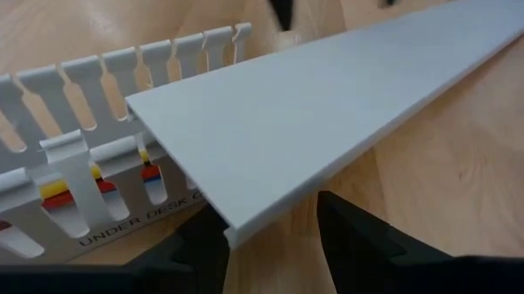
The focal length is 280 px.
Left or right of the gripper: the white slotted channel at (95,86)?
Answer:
left
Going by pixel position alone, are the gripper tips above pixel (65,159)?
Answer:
no
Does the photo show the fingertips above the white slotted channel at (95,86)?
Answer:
no
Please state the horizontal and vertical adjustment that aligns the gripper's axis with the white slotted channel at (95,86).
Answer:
7.4 cm left; 4.3 cm up
